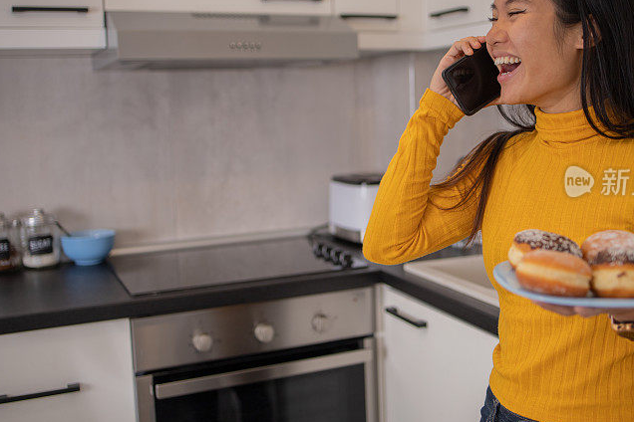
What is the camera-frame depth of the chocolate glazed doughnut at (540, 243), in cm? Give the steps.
Edge pixels: (507, 255), (579, 246)
Actual span across the view ≈ 7.7 cm
Span in pixels = √((579 - 507)² + (255 - 246)²) = 73 px
Focal length ≈ 760 px
Depth = focal length · actual span / span in pixels = 760 · 7.7 / 73 = 80.2 cm
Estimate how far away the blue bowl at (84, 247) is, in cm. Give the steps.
Edge pixels: (61, 248), (114, 243)
Actual span across the view ≈ 14.5 cm
Span in pixels = √((114 - 61)² + (248 - 243)²) = 53 px
Depth = focal length · actual span / span in pixels = 760 · 14.5 / 53 = 207.9 cm
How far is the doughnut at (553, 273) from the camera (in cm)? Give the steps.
Edge pixels: (514, 268), (591, 278)
Actual span across the view ≈ 7.6 cm
Span in pixels = √((591 - 514)² + (278 - 268)²) = 78 px
Depth = focal length · actual span / span in pixels = 760 · 7.6 / 78 = 74.1 cm
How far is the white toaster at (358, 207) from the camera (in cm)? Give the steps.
Edge pixels: (367, 172), (346, 240)
Actual span across the view ≈ 21.1 cm
Span in pixels = √((367 - 346)² + (240 - 172)²) = 71 px
Depth = focal length · actual span / span in pixels = 760 · 21.1 / 71 = 225.9 cm
